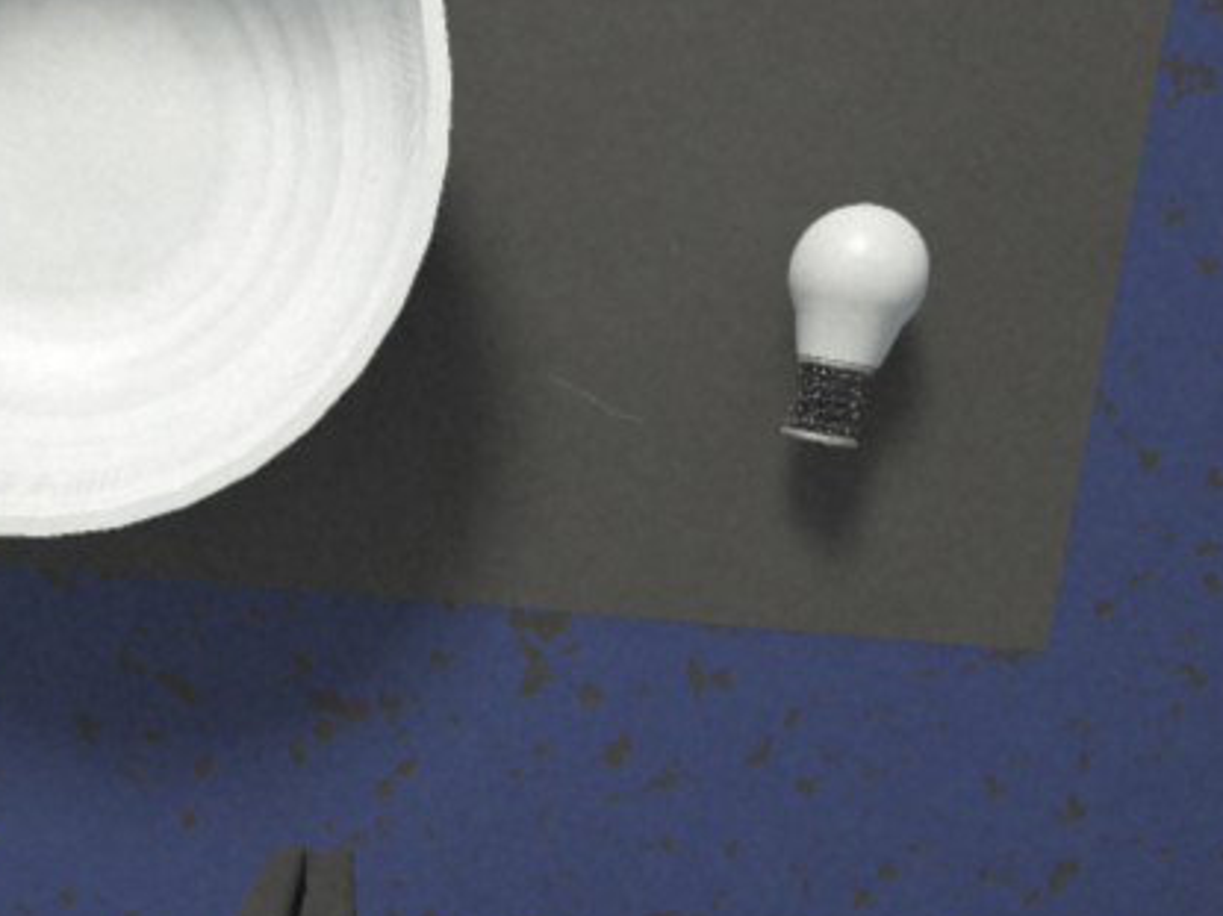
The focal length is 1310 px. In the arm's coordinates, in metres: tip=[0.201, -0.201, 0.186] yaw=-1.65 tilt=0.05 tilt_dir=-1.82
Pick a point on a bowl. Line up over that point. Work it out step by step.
Bowl: pixel (25, 128)
Where the gripper would land: (333, 666)
Offset right in the picture ≈ -0.051 m
Offset up in the picture ≈ 0.095 m
Picture right, in the arm's axes = (cos(yaw), sin(yaw)) = (cos(-1.65), sin(-1.65)) = (-0.079, -0.997)
Picture up, in the arm's axes = (-sin(yaw), cos(yaw)) = (0.997, -0.079)
Move = offset right × picture right + offset up × picture up = -0.051 × (-0.079, -0.997) + 0.095 × (0.997, -0.079) = (0.099, 0.043) m
Target = tip + move = (0.201, -0.201) + (0.099, 0.043) = (0.300, -0.158) m
Length of the move = √(0.099² + 0.043²) = 0.108 m
Lined up before the move (within 0.02 m)? 0.108 ≥ 0.02, so no
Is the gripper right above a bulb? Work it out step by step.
Bulb: pixel (850, 310)
Where the gripper would land: (333, 666)
Offset right in the picture ≈ 0.087 m
Offset up in the picture ≈ 0.066 m
Picture right, in the arm's axes = (cos(yaw), sin(yaw)) = (cos(-1.65), sin(-1.65)) = (-0.079, -0.997)
Picture up, in the arm's axes = (-sin(yaw), cos(yaw)) = (0.997, -0.079)
Move = offset right × picture right + offset up × picture up = 0.087 × (-0.079, -0.997) + 0.066 × (0.997, -0.079) = (0.059, -0.092) m
Target = tip + move = (0.201, -0.201) + (0.059, -0.092) = (0.260, -0.293) m
Length of the move = √(0.059² + (-0.092)²) = 0.109 m
Lined up (within 0.02 m)? 0.109 ≥ 0.02, so no
